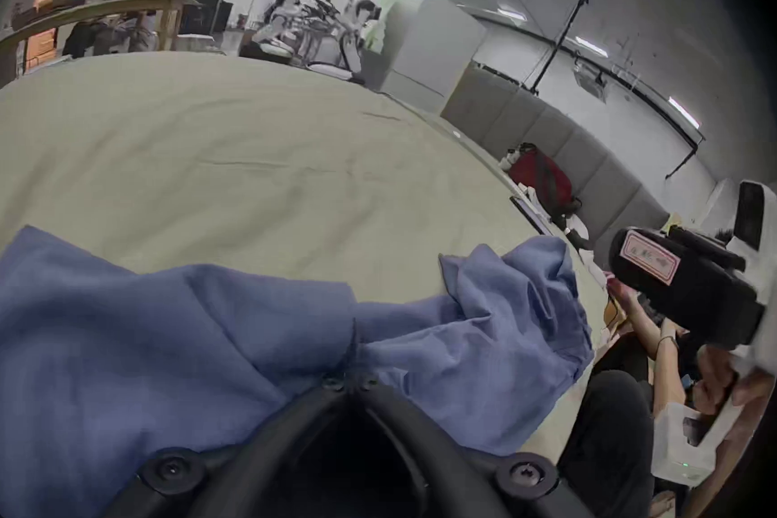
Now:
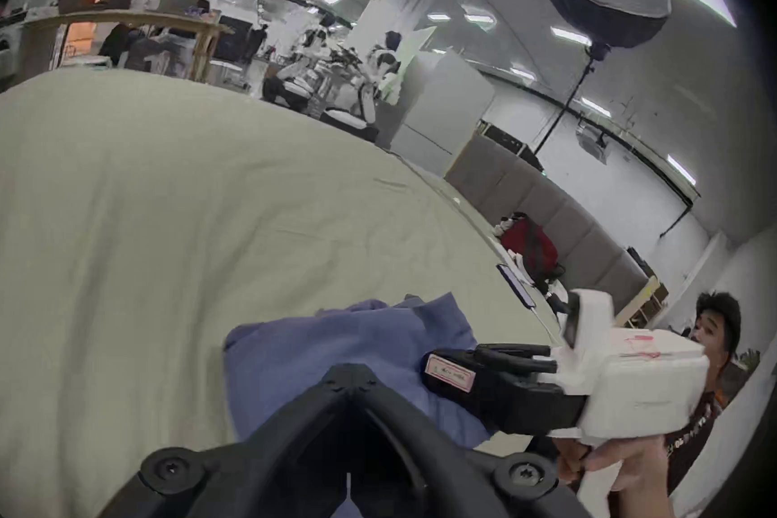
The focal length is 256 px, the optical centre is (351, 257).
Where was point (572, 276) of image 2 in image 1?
[590, 210]
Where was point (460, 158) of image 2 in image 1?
[455, 94]
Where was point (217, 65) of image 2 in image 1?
[185, 37]
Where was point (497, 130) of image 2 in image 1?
[490, 69]
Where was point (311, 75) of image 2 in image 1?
[289, 36]
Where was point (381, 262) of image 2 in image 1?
[371, 188]
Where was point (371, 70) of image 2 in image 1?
[350, 19]
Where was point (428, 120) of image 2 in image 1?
[416, 64]
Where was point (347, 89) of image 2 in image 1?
[328, 42]
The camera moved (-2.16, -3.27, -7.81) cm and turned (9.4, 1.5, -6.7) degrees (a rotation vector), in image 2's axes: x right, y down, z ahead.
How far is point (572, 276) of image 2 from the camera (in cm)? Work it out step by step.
In image 1: (590, 210)
Lens distortion: too large to triangulate
Depth ≈ 73.7 cm
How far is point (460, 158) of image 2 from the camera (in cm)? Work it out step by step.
In image 1: (455, 94)
Lens distortion: too large to triangulate
Depth ≈ 126.9 cm
